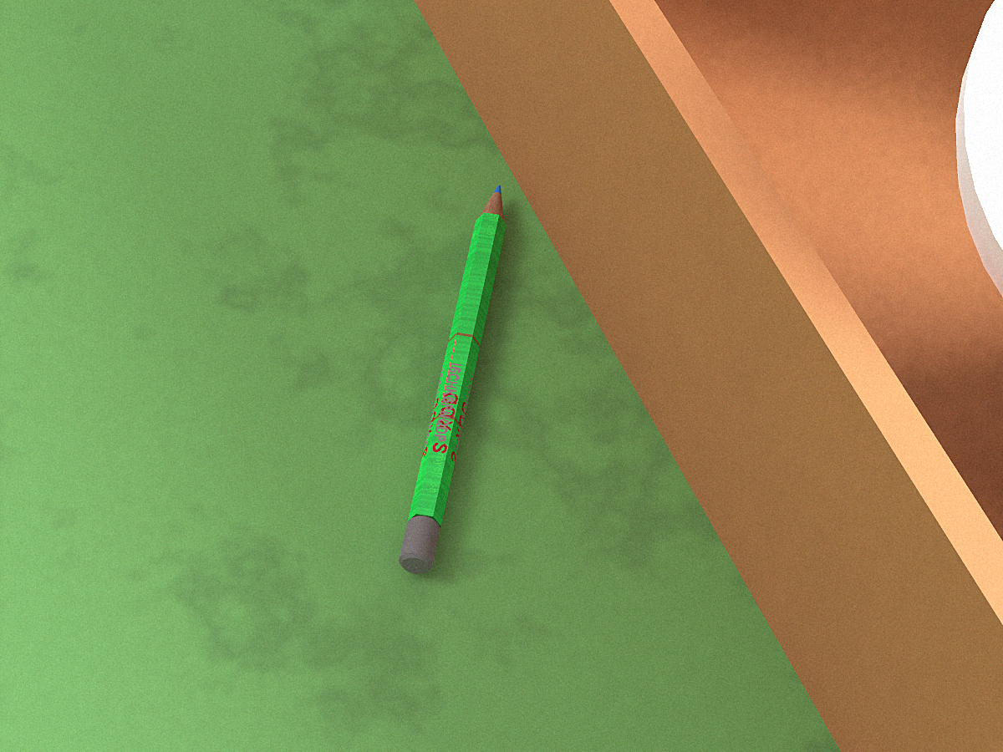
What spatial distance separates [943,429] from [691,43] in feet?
0.561

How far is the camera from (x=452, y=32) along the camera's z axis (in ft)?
2.920

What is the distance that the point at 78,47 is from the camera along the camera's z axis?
900mm

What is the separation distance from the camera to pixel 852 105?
35.18 inches

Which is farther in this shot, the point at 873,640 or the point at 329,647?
the point at 329,647

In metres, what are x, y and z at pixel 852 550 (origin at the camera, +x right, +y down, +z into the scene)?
(0.088, 0.044, 0.697)

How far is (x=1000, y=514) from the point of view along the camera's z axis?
79.2 centimetres

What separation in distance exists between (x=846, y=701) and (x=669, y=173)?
5.79 inches

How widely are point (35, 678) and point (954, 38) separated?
0.374 meters

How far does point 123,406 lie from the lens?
2.648 feet

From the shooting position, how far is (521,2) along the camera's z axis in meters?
0.819

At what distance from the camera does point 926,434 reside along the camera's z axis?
0.659 metres

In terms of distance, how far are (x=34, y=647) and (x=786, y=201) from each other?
27.4 centimetres

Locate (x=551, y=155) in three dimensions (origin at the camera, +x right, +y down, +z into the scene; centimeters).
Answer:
(1.5, -6.6, 83.2)

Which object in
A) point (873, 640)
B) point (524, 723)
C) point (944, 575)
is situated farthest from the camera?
point (524, 723)

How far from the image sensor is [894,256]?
853 millimetres

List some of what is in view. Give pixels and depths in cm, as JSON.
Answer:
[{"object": "pencil", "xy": [453, 390], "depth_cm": 80.5}]

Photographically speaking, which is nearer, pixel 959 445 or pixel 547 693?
pixel 547 693
